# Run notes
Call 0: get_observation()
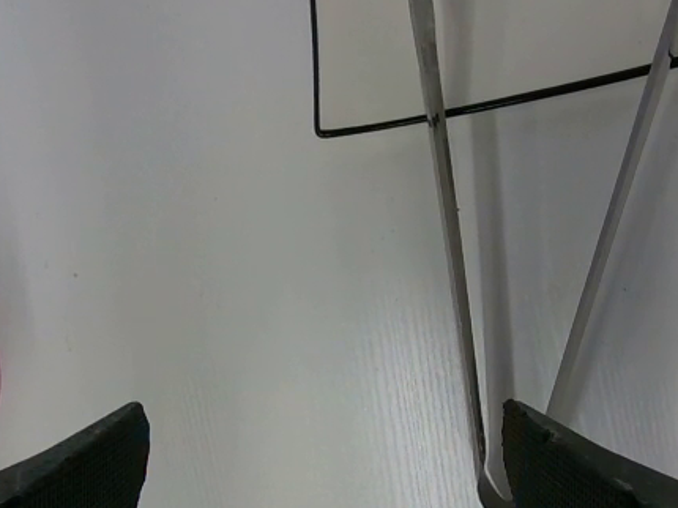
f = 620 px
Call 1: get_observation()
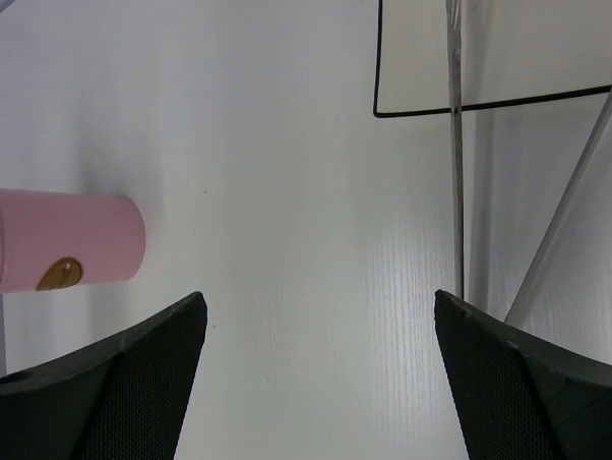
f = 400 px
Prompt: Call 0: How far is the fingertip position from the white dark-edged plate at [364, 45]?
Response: 20.2 cm

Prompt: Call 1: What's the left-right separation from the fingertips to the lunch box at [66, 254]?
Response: left: 24.1 cm

